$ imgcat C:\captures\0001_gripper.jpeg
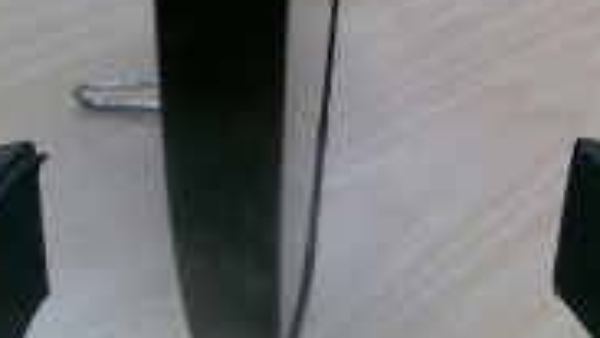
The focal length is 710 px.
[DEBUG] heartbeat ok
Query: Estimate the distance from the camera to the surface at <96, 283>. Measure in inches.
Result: Maybe 8.5 inches.
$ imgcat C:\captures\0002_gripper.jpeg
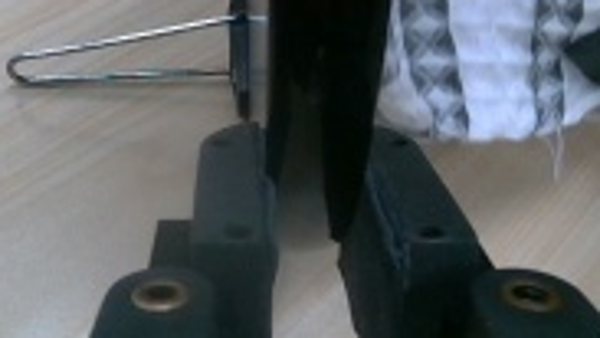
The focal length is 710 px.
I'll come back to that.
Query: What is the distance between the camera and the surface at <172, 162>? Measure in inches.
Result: 8.5 inches, roughly.
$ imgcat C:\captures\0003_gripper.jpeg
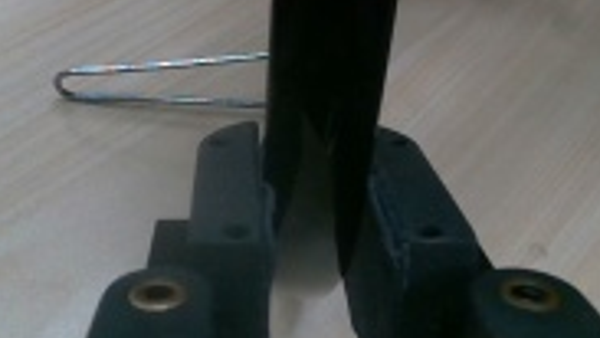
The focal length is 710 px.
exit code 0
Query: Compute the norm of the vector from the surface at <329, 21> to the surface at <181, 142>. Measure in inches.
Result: That's roughly 6.1 inches.
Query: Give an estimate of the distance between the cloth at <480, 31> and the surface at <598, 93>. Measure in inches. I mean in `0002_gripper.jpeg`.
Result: Straight line: 1.6 inches.
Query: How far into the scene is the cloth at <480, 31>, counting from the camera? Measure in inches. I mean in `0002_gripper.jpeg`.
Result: I'd say 8.1 inches.
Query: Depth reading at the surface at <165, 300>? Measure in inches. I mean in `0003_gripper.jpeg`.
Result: About 2.8 inches from the camera.
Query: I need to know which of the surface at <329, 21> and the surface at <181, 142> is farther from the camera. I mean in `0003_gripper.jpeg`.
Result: The surface at <181, 142> is further away.
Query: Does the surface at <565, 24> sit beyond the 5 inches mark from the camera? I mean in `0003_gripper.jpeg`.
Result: yes
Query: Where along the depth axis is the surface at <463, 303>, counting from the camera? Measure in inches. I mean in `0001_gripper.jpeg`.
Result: That's 9.3 inches.
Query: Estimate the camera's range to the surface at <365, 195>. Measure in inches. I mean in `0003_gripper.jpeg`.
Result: 3.6 inches from the camera.
